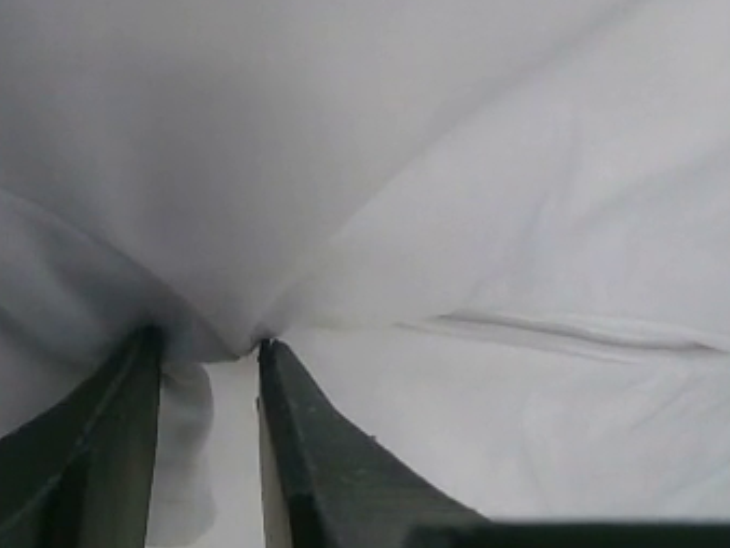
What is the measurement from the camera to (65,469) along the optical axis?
0.084 meters

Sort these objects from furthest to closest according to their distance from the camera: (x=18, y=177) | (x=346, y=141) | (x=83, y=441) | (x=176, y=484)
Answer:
(x=176, y=484) → (x=346, y=141) → (x=18, y=177) → (x=83, y=441)

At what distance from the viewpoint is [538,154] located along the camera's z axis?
19.5cm

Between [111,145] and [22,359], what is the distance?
4.2cm

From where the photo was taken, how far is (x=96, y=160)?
0.129 metres

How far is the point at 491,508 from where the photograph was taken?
0.274m

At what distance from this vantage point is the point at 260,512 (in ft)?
0.680

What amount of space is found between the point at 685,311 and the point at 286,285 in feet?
0.507

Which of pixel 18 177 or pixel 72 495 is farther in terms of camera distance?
pixel 18 177

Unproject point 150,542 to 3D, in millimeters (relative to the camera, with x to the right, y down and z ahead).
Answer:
(-49, 61, 188)

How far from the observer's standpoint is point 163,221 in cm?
14.2

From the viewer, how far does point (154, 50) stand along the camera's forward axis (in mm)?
126

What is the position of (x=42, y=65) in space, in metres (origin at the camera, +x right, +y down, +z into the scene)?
(-0.047, -0.030, 0.116)

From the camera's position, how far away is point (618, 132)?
210 mm

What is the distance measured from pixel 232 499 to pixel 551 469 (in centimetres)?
13.0

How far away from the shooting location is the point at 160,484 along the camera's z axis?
0.590 ft

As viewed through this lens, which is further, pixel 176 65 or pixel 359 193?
pixel 359 193

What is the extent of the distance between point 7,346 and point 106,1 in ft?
0.198

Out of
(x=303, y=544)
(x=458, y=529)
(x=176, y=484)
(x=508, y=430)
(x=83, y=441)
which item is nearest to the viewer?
(x=458, y=529)

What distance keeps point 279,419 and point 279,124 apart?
6.1 cm

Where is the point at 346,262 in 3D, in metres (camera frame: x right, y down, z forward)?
(-0.004, -0.002, 0.173)

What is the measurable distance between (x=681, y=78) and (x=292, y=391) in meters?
0.143
